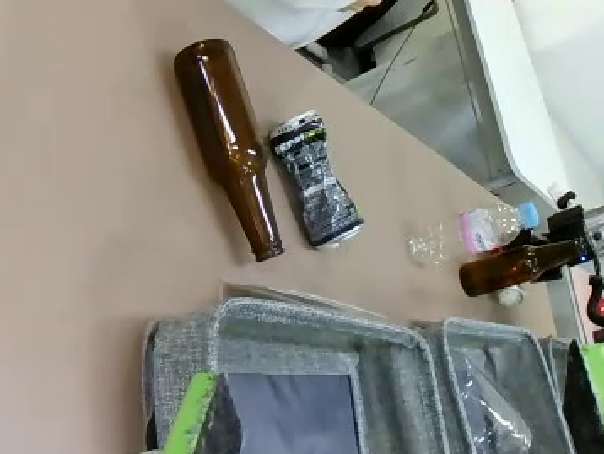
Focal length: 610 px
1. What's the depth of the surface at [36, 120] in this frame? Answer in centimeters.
40.1 centimeters
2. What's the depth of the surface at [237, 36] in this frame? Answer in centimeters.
62.4 centimeters
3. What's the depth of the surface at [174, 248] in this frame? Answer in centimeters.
47.3 centimeters
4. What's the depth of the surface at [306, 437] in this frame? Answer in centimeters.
51.2 centimeters
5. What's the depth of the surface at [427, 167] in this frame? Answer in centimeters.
92.3 centimeters
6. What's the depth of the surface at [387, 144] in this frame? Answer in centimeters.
83.1 centimeters
